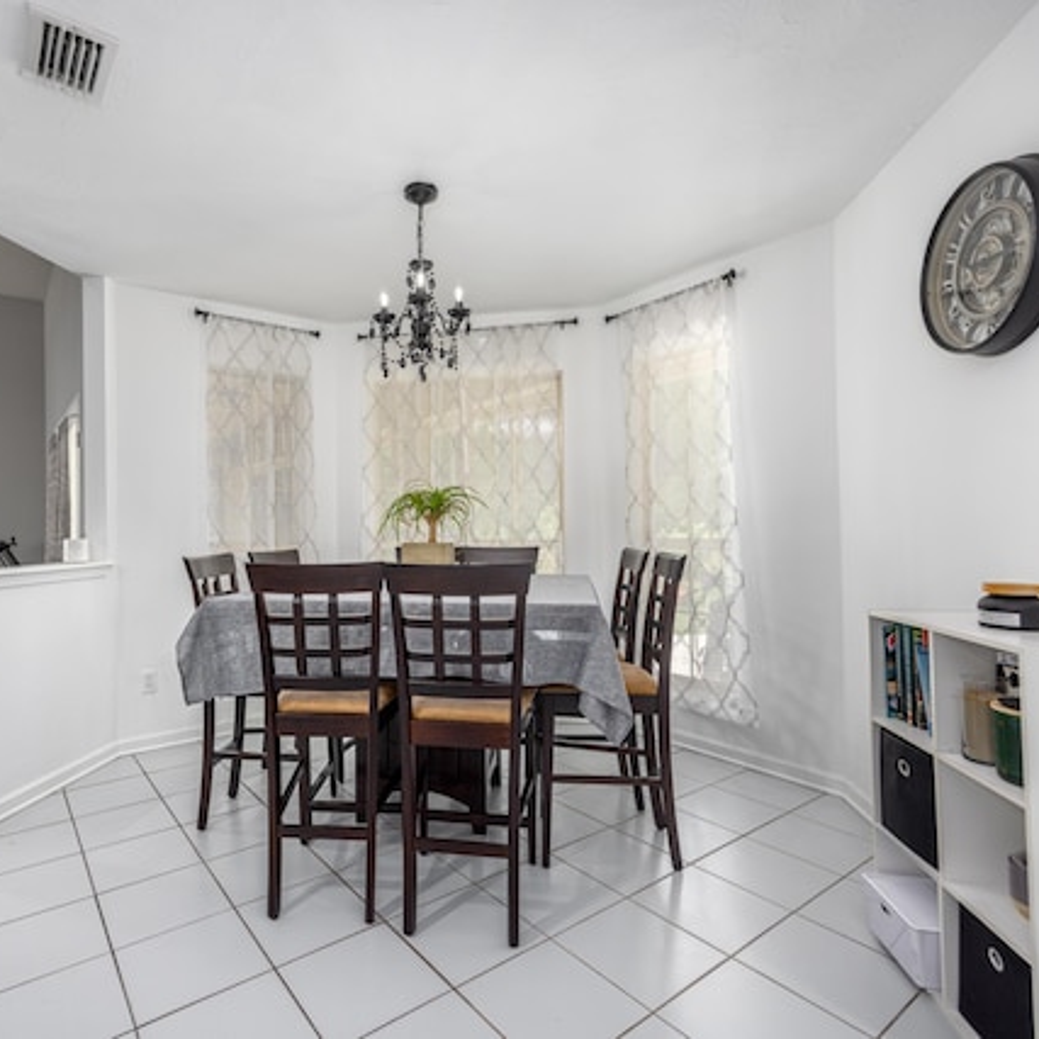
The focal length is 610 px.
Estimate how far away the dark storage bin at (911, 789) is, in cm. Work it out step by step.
Edges: (880, 728), (937, 866)
True size ≈ 40.1 cm
Apparent size = √((937 - 880)² + (866 - 728)²) = 149 px
Depth = focal length · true size / apparent size = 610 · 40.1 / 149 = 164.2 cm
